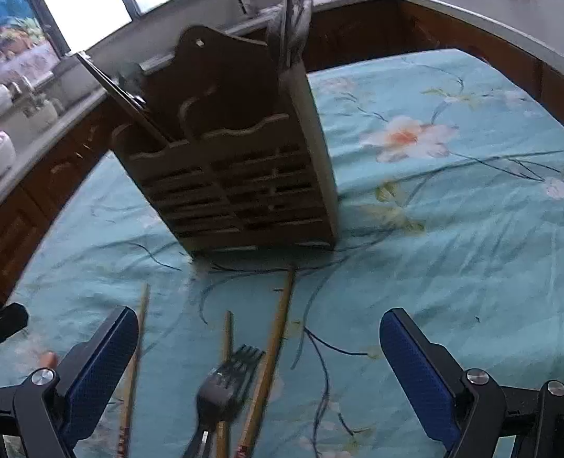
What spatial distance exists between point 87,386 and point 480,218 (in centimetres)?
26.2

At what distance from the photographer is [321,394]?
0.174 meters

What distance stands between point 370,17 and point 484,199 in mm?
1237

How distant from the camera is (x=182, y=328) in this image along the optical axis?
242 mm

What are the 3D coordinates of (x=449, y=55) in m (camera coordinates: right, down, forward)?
(0.298, -0.296, 0.446)

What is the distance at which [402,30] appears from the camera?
3.614 feet

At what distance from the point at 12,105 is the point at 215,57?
6.089ft

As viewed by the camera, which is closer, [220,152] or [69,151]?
[220,152]

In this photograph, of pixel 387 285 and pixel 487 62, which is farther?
pixel 487 62

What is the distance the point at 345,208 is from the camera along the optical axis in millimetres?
278

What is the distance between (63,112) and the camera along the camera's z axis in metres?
1.488

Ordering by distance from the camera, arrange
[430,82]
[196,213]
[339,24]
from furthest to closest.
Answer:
[339,24] > [430,82] > [196,213]

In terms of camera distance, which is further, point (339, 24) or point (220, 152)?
point (339, 24)

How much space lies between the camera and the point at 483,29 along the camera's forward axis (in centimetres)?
46.0

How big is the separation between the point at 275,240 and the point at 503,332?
18.5 centimetres

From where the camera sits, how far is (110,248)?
36.4cm

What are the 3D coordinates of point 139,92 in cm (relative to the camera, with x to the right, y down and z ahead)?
(-11.9, -11.5, 23.6)

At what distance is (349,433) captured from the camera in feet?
0.494

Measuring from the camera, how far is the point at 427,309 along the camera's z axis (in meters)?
0.189

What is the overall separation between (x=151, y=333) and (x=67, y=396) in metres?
0.201

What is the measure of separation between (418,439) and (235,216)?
201 mm

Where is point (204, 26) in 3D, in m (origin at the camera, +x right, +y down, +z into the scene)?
(-0.057, -0.154, 0.205)

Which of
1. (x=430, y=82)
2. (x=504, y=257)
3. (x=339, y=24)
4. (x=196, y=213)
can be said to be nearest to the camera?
(x=504, y=257)
